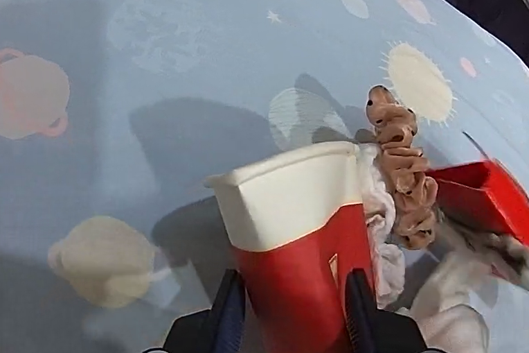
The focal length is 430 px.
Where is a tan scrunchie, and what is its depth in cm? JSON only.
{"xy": [404, 167], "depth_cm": 16.7}
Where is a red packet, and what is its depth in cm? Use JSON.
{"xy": [482, 195], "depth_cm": 18.2}
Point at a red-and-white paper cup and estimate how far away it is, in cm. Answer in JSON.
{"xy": [293, 211], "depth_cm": 10.1}
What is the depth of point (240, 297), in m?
0.11
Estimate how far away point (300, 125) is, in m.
0.21
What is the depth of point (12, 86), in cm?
14.9
